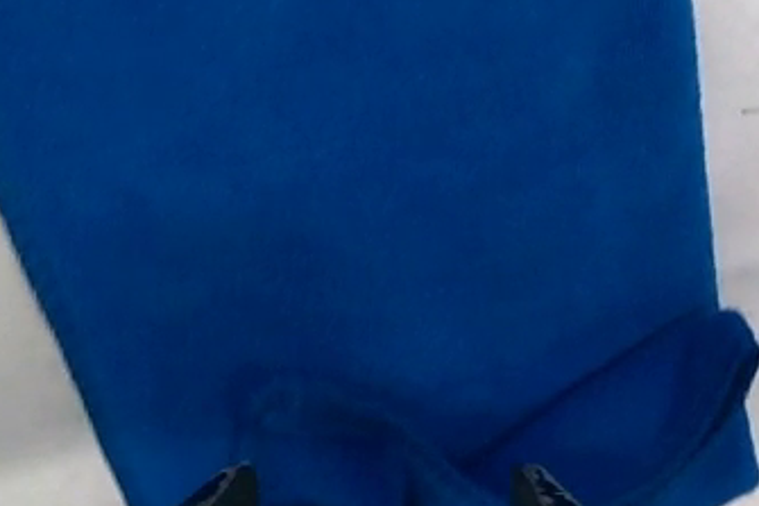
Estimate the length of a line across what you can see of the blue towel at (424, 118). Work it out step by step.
Physical span ≈ 14.6 cm
Endpoints: (25, 269), (689, 19)
Span in pixels = √((689 - 25)² + (269 - 19)²) = 710 px
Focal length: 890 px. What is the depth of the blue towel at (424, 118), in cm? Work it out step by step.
Depth = focal length · physical span / span in pixels = 890 · 14.6 / 710 = 18.3 cm
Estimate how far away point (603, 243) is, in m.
0.205
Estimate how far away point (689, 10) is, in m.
0.194
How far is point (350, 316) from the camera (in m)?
0.186
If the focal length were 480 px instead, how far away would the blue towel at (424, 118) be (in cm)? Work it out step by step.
Depth = focal length · physical span / span in pixels = 480 · 14.6 / 710 = 9.9 cm
